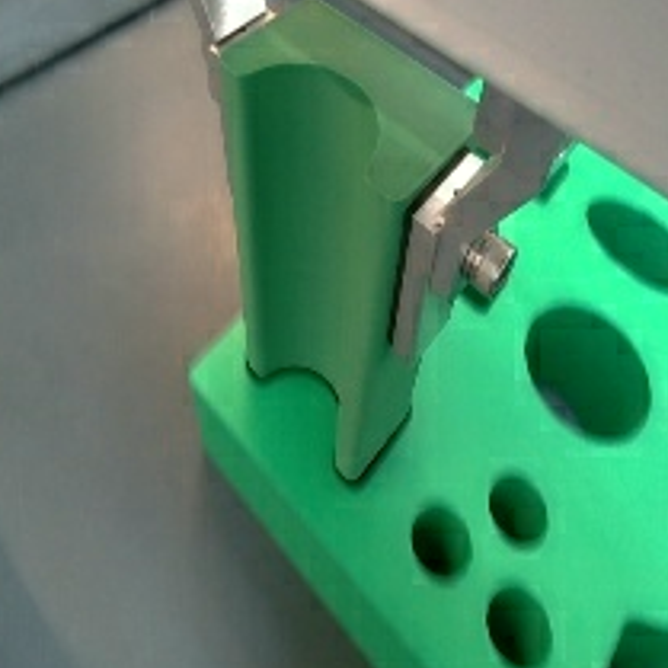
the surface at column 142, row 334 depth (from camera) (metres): 0.260
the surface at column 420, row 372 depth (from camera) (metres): 0.206
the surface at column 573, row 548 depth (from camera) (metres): 0.179
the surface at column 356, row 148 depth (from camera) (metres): 0.128
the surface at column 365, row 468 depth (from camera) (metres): 0.182
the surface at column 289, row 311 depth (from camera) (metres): 0.174
